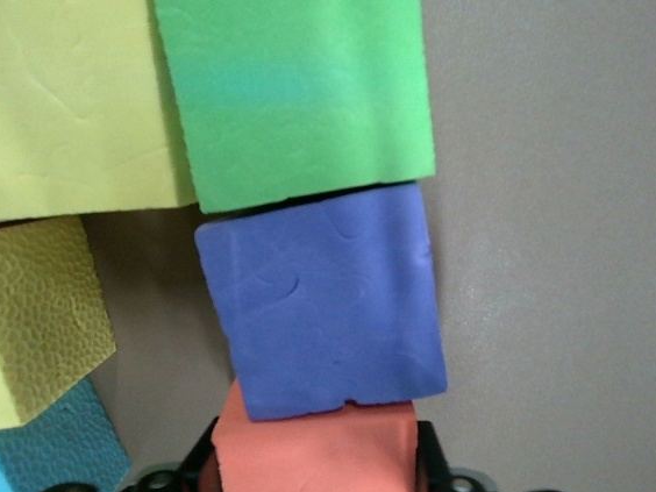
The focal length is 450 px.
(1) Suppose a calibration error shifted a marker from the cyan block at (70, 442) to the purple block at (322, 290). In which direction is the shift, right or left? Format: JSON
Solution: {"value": "right"}
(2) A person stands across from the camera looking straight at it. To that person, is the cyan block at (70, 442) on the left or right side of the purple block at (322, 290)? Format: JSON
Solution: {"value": "right"}
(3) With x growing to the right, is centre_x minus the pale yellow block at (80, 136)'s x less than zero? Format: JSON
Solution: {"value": "no"}
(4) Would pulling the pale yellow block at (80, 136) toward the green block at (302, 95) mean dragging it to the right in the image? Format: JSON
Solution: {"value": "yes"}
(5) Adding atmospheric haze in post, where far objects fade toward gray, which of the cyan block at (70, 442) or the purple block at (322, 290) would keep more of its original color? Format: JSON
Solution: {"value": "the purple block"}
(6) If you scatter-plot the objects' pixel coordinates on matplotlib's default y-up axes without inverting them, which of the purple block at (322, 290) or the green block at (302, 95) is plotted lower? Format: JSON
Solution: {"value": "the green block"}
